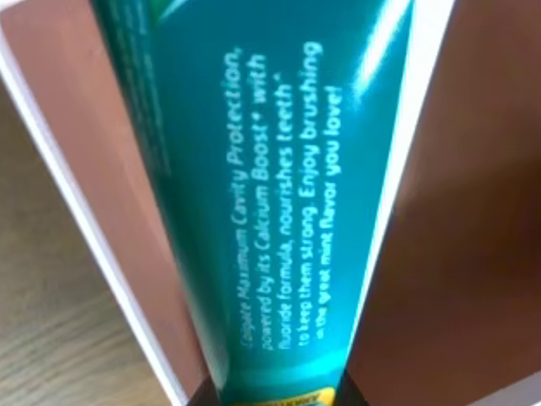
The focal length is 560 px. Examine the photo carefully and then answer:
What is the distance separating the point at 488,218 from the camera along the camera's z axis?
0.929 ft

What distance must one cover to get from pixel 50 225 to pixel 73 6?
3.76 inches

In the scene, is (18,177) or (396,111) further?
(18,177)

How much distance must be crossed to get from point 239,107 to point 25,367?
0.267 m

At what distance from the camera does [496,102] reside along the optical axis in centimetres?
26.8

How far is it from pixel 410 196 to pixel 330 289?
0.230m

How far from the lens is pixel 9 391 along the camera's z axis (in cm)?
27.0

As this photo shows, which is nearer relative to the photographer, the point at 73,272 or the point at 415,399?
the point at 415,399

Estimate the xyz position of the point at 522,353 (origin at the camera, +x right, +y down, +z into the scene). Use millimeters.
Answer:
(102, 60, 224)

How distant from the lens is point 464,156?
10.74 inches

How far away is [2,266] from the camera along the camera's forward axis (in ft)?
0.835

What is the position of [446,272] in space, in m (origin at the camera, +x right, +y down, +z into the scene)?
(0.091, 0.035, 0.287)

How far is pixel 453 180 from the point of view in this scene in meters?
0.275

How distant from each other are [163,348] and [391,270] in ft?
0.457

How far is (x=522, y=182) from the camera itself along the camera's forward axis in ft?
0.920

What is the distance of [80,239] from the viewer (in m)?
0.257

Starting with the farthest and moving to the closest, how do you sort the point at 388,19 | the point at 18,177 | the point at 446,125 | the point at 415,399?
the point at 446,125 → the point at 18,177 → the point at 415,399 → the point at 388,19

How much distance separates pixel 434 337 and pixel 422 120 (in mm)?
101

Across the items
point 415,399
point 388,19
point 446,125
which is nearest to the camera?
point 388,19

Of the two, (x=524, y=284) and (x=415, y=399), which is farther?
(x=524, y=284)

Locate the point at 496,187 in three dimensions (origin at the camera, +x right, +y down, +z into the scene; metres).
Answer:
(0.114, -0.008, 0.279)

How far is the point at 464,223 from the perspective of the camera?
282mm

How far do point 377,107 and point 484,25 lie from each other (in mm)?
245
